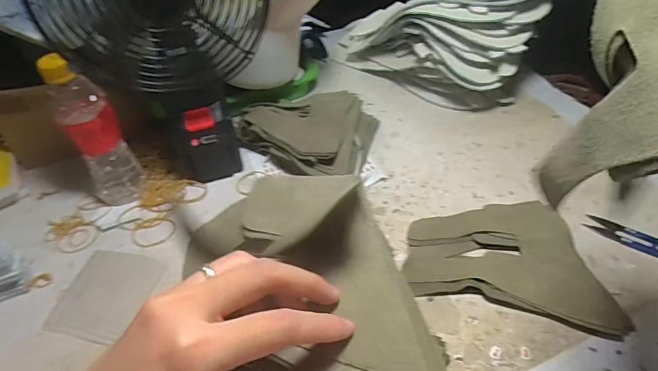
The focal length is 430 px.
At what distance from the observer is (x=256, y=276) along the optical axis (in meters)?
0.194

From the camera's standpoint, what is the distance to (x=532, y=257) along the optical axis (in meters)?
0.426

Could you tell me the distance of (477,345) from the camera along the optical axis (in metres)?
0.382

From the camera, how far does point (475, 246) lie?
1.477 ft

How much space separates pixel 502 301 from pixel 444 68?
1.034 feet

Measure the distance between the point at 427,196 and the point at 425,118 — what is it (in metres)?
0.150

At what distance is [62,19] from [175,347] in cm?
48.9

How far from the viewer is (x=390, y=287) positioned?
0.235 metres

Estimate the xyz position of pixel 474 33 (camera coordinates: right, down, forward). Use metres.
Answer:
(0.182, -0.189, 0.539)

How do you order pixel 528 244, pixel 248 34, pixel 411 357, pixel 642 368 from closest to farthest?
pixel 411 357
pixel 642 368
pixel 528 244
pixel 248 34

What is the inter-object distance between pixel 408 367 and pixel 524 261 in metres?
0.270

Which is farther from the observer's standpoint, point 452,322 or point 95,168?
point 95,168

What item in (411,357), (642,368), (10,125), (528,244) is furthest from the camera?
(10,125)

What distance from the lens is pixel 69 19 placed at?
1.658 feet

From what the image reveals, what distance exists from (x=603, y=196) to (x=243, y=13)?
1.504 ft

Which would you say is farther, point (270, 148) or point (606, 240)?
point (270, 148)

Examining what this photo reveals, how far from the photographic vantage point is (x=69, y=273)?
47.1cm

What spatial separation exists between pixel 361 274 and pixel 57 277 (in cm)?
39.0

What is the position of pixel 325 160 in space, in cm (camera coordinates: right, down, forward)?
(-0.5, -2.9, 49.6)

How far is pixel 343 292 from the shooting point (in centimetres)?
23.4

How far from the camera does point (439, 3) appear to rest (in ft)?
1.824

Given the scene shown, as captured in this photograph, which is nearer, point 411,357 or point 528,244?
point 411,357

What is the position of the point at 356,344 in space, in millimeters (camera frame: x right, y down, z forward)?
(14, 79, 214)
